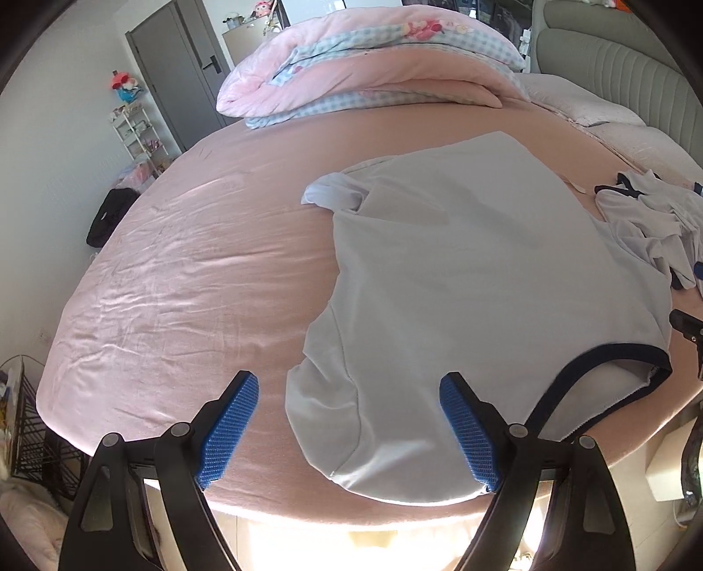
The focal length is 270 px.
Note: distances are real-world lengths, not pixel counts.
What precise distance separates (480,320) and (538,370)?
0.058 metres

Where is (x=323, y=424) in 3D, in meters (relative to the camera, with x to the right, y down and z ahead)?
(-0.016, 0.081, 0.161)

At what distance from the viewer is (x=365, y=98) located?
0.643 m

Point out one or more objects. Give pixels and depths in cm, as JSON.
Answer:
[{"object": "pink bed sheet", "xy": [184, 272], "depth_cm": 33.9}]

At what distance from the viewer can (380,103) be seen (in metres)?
0.650

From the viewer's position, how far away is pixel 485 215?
0.240 meters

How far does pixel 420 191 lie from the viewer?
285 mm

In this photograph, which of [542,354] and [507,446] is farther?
[542,354]

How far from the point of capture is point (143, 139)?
1545 mm

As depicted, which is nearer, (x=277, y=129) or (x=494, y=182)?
(x=494, y=182)

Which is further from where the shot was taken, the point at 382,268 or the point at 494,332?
the point at 382,268

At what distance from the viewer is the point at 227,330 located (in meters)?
0.253

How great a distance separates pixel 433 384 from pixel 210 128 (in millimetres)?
2969

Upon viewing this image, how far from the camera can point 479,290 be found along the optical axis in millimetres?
193

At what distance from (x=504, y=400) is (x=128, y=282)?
56.7 centimetres

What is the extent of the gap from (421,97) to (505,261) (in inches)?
27.21

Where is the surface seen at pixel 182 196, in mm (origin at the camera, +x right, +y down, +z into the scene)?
(-425, -268, 566)

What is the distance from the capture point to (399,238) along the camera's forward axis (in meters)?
0.229
